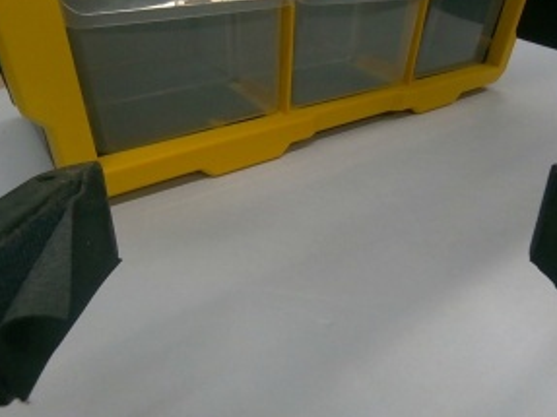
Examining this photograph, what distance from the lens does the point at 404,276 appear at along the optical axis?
0.198m

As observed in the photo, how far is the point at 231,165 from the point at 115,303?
11.1 centimetres

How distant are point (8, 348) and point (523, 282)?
0.207m

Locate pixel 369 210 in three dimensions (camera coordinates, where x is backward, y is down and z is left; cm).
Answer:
(-23.9, 0.1, -5.2)

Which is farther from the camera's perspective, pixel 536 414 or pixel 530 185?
pixel 530 185

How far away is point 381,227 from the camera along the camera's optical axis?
0.742 feet

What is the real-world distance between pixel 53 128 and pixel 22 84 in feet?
0.073

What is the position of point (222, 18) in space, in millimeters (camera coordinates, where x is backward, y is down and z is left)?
(-216, -97, 28)

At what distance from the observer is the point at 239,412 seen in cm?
14.4

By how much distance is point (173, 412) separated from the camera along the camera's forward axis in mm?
144

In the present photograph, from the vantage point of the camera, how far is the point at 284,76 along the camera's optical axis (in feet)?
0.846

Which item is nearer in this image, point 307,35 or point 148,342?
point 148,342

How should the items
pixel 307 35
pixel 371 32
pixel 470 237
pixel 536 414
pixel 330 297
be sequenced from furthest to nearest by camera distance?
pixel 371 32
pixel 307 35
pixel 470 237
pixel 330 297
pixel 536 414

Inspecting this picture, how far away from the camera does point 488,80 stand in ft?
1.245

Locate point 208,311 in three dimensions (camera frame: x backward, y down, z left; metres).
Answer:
(-0.178, 0.043, 0.029)

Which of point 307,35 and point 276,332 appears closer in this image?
point 276,332

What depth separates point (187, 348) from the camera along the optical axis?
0.538ft

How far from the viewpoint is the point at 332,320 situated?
0.577ft

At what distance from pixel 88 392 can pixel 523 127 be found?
1.171ft

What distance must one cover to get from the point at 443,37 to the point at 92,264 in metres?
0.337

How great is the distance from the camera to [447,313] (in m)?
0.181

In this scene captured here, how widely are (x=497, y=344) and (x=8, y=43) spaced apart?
0.228 meters

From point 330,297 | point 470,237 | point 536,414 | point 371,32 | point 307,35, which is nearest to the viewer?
point 536,414
